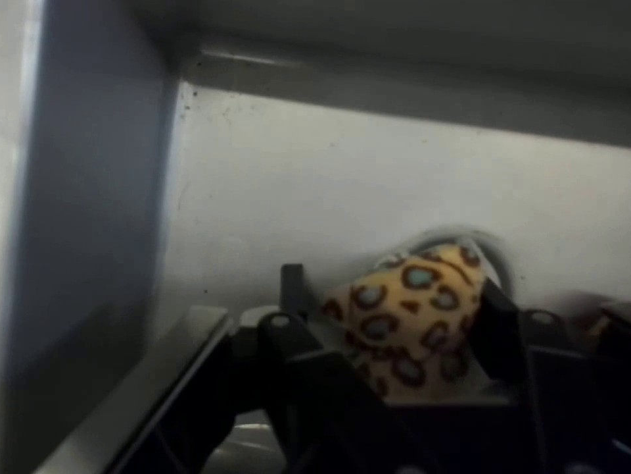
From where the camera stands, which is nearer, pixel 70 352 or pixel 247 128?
pixel 70 352

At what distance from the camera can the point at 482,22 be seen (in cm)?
12.7

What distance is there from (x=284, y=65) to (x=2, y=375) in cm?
12.1

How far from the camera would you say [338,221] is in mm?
165

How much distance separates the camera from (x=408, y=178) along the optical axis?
16.2 cm

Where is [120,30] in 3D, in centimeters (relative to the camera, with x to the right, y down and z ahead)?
(-5.5, -5.8, 13.4)

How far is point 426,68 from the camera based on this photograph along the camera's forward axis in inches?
6.20

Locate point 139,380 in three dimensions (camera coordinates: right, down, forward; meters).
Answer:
(-0.036, 0.030, 0.099)

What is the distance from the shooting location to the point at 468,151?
0.16m

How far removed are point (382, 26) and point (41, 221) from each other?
10.5 cm

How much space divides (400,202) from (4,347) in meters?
0.12

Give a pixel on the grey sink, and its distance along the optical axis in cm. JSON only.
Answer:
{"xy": [308, 184], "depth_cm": 16.4}

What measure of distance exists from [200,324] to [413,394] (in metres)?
0.06

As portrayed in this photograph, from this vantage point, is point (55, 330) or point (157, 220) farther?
point (157, 220)

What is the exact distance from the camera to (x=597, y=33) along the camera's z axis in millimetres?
124

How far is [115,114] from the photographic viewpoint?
0.456 ft

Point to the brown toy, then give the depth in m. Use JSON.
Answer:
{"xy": [407, 307], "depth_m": 0.141}

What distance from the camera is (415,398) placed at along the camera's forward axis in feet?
0.45
